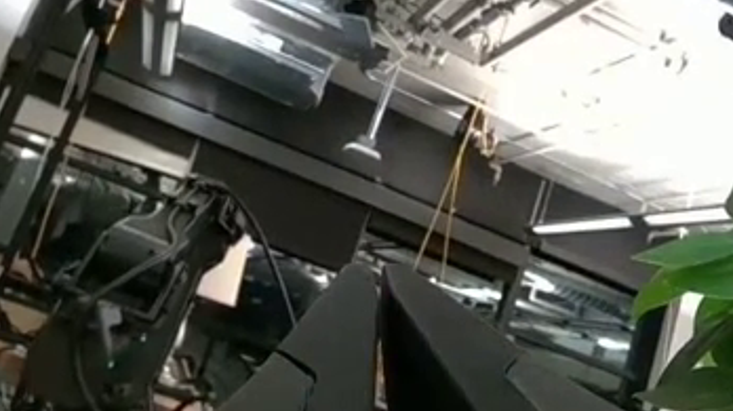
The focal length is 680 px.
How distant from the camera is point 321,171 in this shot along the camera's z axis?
4.865 metres

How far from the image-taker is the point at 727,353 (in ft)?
0.687

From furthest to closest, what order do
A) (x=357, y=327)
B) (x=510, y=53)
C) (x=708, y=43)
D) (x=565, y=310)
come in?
(x=565, y=310) > (x=510, y=53) > (x=708, y=43) > (x=357, y=327)

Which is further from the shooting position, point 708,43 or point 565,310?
point 565,310

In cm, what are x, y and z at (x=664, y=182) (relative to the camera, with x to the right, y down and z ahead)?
(195.1, -15.4, 461.2)

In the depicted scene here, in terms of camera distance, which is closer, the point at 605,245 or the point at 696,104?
the point at 696,104

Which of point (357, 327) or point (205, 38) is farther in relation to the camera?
point (205, 38)

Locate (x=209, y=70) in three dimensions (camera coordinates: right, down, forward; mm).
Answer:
(-1107, -947, 4747)

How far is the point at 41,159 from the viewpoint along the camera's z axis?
4117mm

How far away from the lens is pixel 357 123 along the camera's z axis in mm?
4962

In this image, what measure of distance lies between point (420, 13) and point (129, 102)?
215.8 centimetres

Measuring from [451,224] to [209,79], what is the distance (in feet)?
6.608

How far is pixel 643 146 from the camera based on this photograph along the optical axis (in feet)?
14.193

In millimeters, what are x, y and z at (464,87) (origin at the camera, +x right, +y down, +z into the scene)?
(600, -732, 4282)

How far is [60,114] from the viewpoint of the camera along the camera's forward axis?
417.3 centimetres

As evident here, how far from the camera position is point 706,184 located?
435.3 cm

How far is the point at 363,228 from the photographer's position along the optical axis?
4865mm

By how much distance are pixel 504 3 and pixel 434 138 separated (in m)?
1.630

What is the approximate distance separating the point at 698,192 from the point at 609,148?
0.611 meters

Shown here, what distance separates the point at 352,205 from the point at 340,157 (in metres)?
0.358

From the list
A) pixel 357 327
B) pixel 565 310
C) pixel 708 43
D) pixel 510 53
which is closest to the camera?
pixel 357 327

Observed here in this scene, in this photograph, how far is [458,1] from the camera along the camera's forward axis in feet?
12.057

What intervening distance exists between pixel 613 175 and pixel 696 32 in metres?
1.613
